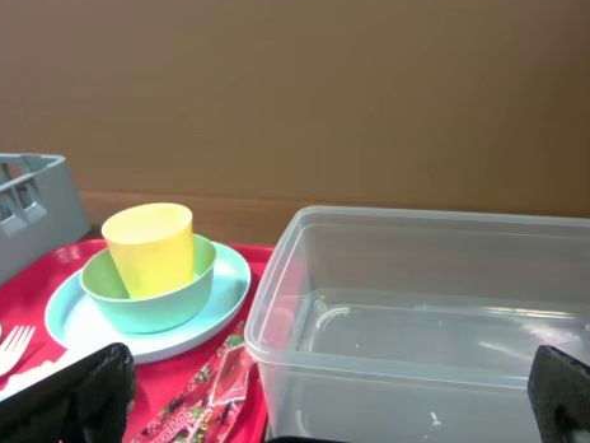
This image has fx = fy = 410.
From the jaws, how far left or right is the white fork?
(A) left 26.5 cm (B) right 26.5 cm
A
From the jaws, how far left or right is the yellow cup?
(A) right 15.7 cm (B) left 15.7 cm
B
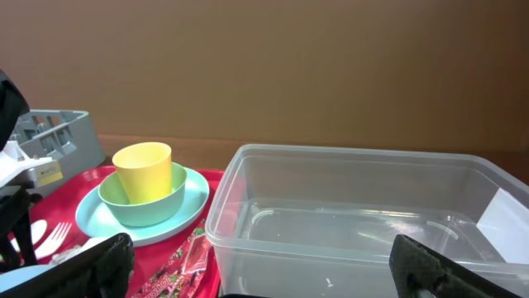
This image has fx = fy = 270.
From the jaws, how far left or right is the blue plate @ (97, 223)?
(A) right 22.5 cm (B) left 22.5 cm
B
From the jaws, how far left or right is the yellow cup?
(A) right 15.7 cm (B) left 15.7 cm
B
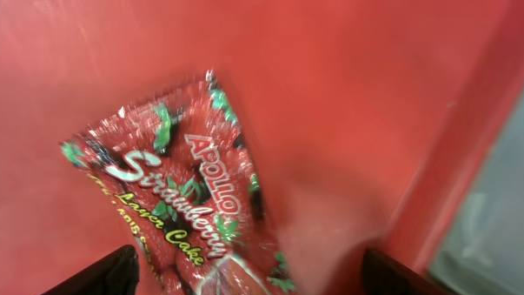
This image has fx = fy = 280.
From the jaws, how far left or right is the red snack wrapper?
(A) right 3.1 cm (B) left 3.1 cm
B
